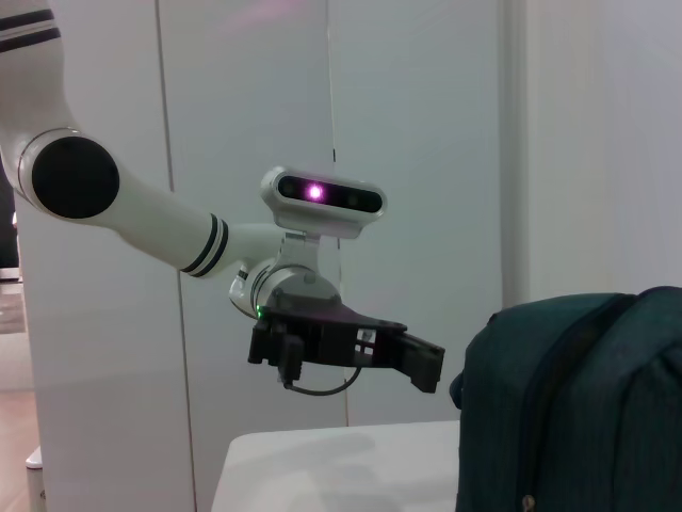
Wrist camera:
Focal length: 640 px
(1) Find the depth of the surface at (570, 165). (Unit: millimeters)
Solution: Approximately 1183 millimeters.
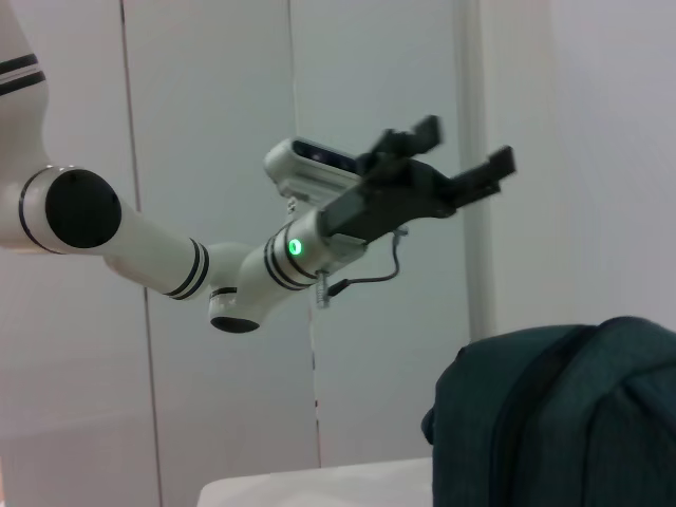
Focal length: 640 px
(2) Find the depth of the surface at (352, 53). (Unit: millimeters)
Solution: Approximately 1509 millimeters.
